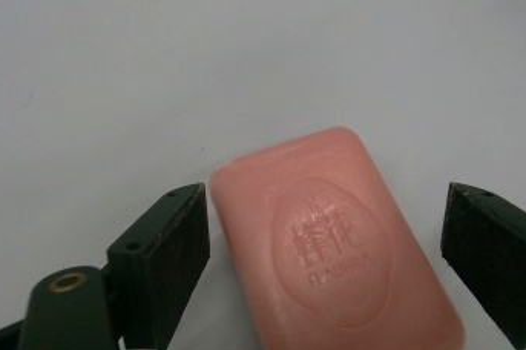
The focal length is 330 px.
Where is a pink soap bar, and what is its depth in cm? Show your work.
Position in the image: (351, 304)
Endpoints: (245, 293), (413, 237)
Apparent size = √((413 − 245)² + (293 − 237)²) = 177 px
True size ≈ 5.0 cm
Depth = focal length × true size / apparent size = 330 × 5.0 / 177 = 9.3 cm
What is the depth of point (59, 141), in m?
0.14
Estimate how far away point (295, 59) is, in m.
0.16
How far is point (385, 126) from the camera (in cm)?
14.3
